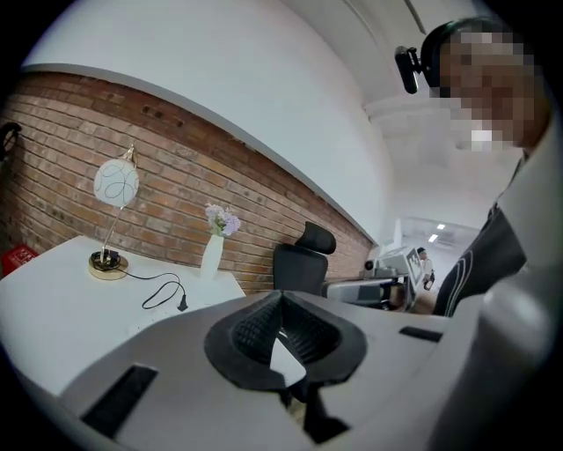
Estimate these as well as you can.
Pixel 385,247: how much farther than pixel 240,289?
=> 179.4 cm.
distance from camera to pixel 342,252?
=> 151.9 cm.
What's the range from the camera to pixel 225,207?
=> 65.0 cm.
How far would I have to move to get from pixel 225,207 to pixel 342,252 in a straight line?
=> 141.2 cm.
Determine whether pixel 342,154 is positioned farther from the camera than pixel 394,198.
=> No.
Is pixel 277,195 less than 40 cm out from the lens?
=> No.
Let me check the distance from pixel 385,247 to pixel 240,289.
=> 298.8 cm.
